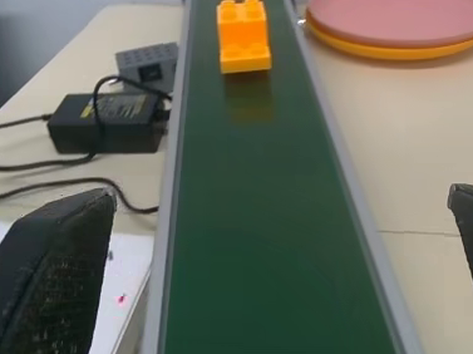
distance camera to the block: 352 mm.
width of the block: 37 mm.
